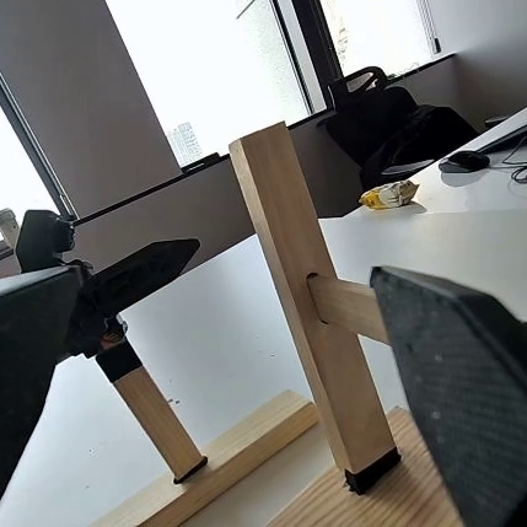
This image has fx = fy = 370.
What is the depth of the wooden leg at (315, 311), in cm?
22.0
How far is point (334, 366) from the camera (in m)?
0.22
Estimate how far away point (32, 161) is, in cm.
143.9
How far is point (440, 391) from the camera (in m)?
0.07
